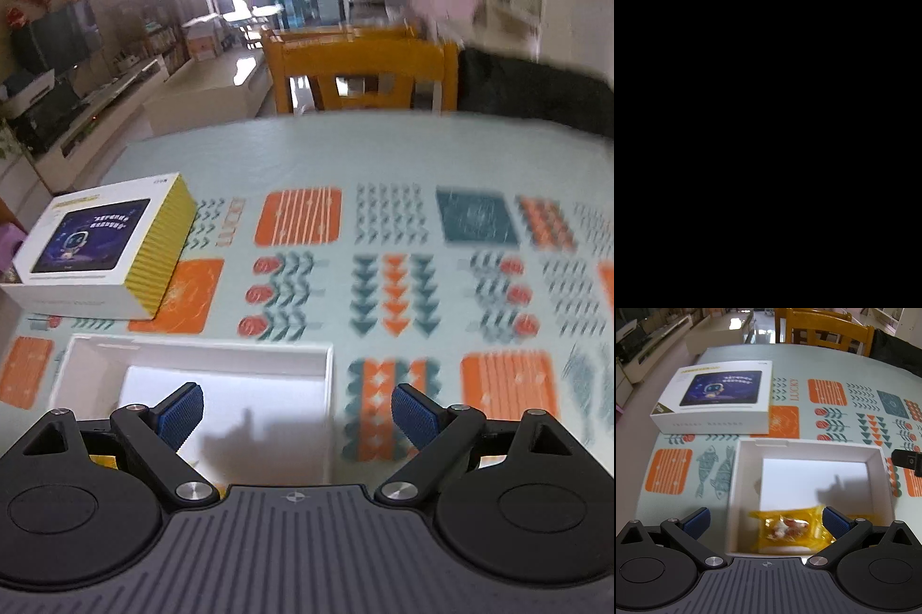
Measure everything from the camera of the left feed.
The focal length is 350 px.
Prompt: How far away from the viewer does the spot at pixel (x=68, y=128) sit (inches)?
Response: 77.5 inches

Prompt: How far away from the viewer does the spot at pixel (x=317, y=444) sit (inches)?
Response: 10.7 inches

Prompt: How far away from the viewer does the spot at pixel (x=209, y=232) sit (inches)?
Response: 17.2 inches

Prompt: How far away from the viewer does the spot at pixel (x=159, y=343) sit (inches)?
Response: 10.6 inches

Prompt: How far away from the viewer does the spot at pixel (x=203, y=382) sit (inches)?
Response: 12.2 inches

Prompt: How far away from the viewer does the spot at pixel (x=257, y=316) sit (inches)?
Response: 14.1 inches

